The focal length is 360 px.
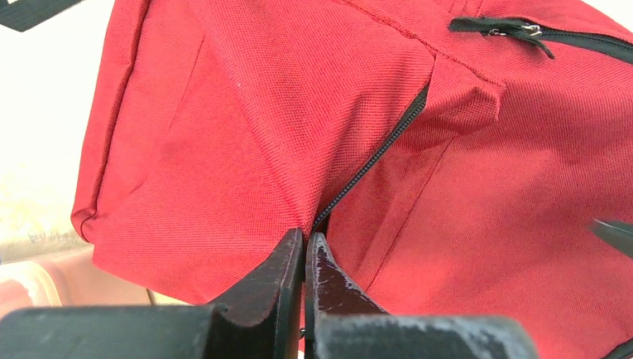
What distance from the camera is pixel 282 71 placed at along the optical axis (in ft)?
0.510

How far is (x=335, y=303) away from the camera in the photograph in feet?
0.250

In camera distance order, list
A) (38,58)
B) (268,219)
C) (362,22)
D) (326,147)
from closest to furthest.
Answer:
(326,147) < (362,22) < (268,219) < (38,58)

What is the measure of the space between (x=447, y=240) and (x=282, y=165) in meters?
0.142

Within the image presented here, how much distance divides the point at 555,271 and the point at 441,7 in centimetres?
18.4

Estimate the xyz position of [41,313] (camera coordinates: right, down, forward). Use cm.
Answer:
(-2.5, 1.2, 3.3)

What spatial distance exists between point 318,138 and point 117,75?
19.8 cm

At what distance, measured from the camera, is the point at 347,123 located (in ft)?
0.487

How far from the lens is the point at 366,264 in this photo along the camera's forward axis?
0.792 feet

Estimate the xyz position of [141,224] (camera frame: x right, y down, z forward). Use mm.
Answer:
(-114, 29, 235)

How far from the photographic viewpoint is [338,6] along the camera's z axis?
0.568 feet

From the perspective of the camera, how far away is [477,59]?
7.56 inches

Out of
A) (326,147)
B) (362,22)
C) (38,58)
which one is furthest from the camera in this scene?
(38,58)

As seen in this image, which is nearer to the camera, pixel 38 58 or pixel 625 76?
pixel 625 76

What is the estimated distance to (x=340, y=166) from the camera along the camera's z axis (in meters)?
0.151

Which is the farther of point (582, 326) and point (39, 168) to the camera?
point (39, 168)

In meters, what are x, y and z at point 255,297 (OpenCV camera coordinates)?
(-0.014, 0.026, 0.080)

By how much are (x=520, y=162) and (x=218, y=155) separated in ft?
0.626

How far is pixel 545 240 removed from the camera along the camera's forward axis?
0.743 feet

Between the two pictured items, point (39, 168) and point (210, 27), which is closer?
point (210, 27)

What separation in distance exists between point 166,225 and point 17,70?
0.983ft

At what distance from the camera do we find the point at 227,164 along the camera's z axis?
0.764 feet

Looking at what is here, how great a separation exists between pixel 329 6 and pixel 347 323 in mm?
170
